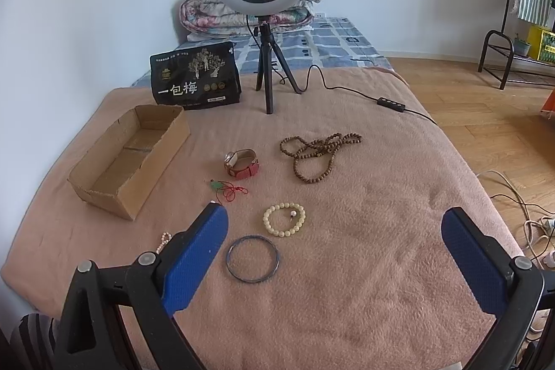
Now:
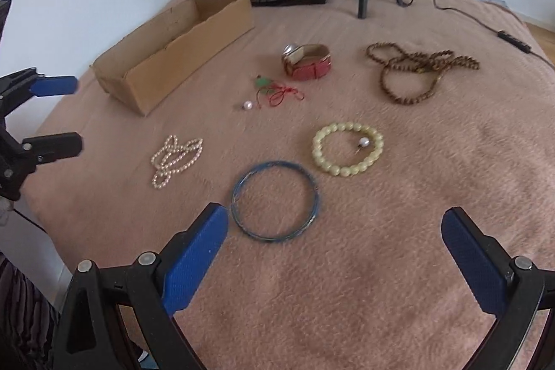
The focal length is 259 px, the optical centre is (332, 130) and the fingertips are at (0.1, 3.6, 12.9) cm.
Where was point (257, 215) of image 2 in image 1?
[246, 270]
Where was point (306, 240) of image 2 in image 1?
[279, 276]
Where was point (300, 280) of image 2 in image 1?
[283, 297]
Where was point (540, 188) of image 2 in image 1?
[413, 212]
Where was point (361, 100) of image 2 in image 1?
[285, 187]
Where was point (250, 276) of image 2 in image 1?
[255, 304]
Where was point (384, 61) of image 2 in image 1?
[294, 154]
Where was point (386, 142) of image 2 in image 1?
[306, 210]
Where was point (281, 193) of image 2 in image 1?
[255, 255]
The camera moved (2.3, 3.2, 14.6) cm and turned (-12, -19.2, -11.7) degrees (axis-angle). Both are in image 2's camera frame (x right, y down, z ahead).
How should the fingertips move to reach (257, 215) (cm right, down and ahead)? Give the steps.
Same point in image 1: (246, 270)
Lens distortion: too large to triangulate
Depth ≈ 18.0 cm
Right of the camera ≈ -5.6 cm
Down from the camera ≈ 6.4 cm
Offset = (right, down, depth) − fingertips = (-5.6, 6.4, 18.0) − (0.1, 3.6, 12.9) = (-5.7, 2.8, 5.1) cm
Is that point where the fingertips would close? no
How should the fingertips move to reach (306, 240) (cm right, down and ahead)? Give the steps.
Same point in image 1: (279, 276)
Lens distortion: too large to triangulate
Depth ≈ 16.6 cm
Right of the camera ≈ -1.8 cm
Down from the camera ≈ 7.6 cm
Offset = (right, down, depth) − fingertips = (-1.8, 7.6, 16.6) − (0.1, 3.6, 12.9) = (-1.9, 4.0, 3.7) cm
Is that point where the fingertips would close? no
